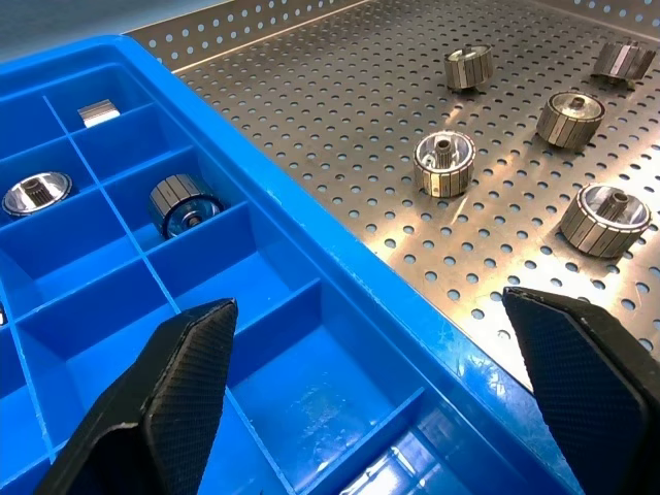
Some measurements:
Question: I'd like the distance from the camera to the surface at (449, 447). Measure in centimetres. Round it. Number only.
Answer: 14

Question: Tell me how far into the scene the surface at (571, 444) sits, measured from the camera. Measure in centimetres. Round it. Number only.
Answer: 8

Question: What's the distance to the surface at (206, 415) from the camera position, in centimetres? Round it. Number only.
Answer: 8

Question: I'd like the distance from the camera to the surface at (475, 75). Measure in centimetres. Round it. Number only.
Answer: 32

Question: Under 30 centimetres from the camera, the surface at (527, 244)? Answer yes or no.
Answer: yes

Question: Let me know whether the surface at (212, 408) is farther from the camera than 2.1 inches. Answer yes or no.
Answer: yes

